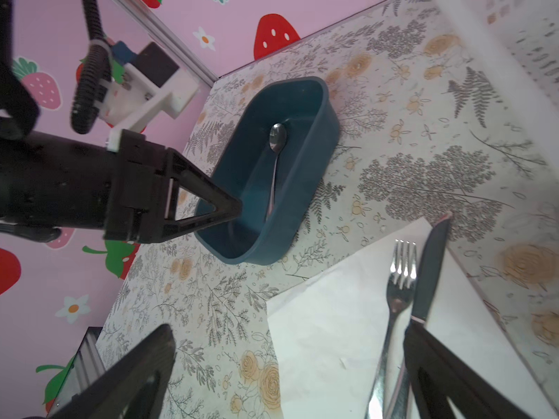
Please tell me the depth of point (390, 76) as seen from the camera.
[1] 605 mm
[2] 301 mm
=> 2
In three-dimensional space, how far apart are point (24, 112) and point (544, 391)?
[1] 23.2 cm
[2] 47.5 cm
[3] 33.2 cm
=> 3
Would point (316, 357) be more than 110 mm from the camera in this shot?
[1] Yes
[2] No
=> 1
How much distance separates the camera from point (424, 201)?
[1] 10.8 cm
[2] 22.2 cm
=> 2
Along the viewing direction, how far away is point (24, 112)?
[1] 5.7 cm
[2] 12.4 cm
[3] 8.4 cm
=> 2
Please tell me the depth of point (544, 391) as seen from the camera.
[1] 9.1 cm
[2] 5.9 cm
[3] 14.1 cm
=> 3
